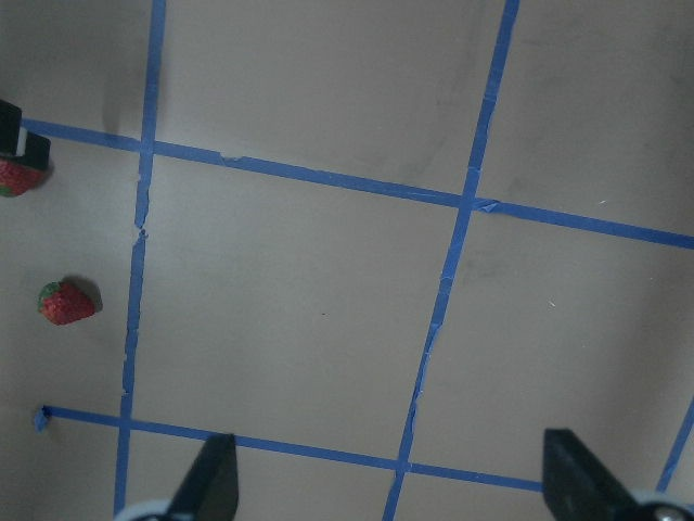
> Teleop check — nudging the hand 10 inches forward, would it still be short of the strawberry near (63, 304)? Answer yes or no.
no
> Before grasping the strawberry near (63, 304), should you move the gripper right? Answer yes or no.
no
